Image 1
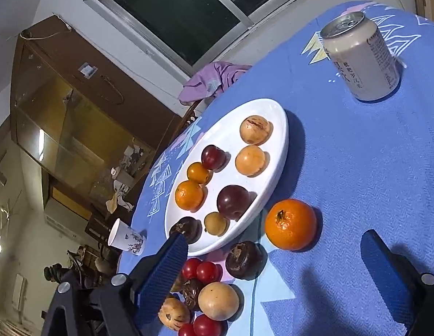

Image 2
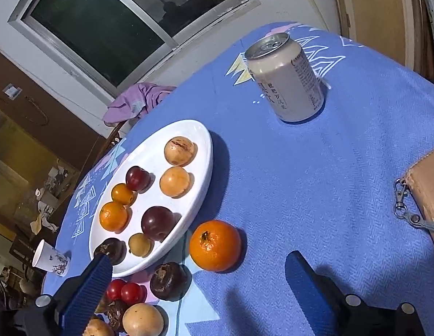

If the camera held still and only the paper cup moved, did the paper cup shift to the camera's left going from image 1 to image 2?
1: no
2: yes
2
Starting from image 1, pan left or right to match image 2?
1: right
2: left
1
